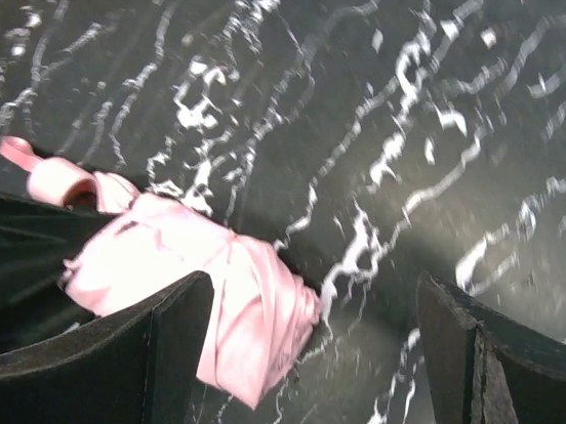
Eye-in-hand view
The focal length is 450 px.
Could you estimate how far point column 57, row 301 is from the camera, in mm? approx. 213 millimetres
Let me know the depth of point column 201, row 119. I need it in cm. approx. 27.5 centimetres
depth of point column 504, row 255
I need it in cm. approx. 21.7 centimetres
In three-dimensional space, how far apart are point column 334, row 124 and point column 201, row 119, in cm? approx. 8.2 centimetres
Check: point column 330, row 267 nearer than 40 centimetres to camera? yes
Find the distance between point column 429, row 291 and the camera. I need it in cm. approx. 12.6 centimetres
